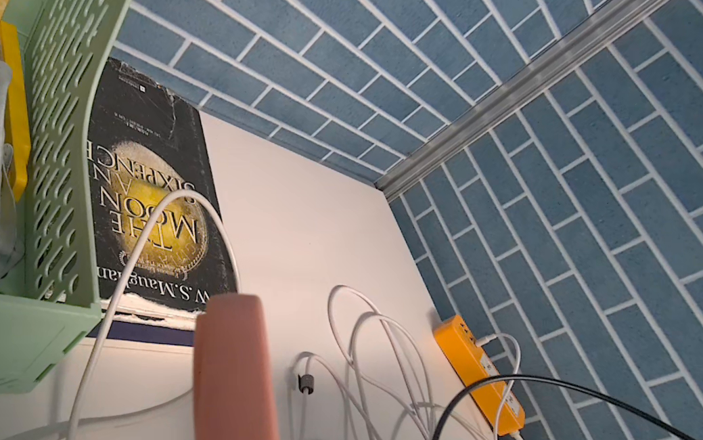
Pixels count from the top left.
camera depth of point (473, 164): 814 millimeters
camera depth of point (267, 105): 572 millimeters
camera depth of point (463, 235): 804 millimeters
camera depth of point (658, 330): 665 millimeters
camera depth of point (473, 147): 818 millimeters
camera depth of point (95, 191): 270 millimeters
camera-to-point (351, 345) distance: 483 millimeters
direct distance point (463, 235)–point (267, 105): 394 millimeters
